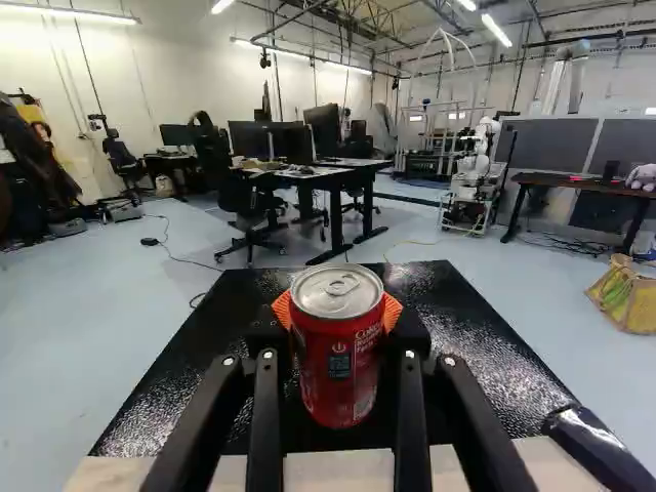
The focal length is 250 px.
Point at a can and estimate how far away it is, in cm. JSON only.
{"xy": [335, 299], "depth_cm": 14.0}
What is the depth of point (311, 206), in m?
3.562
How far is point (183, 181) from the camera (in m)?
4.911
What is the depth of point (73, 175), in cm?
402.2
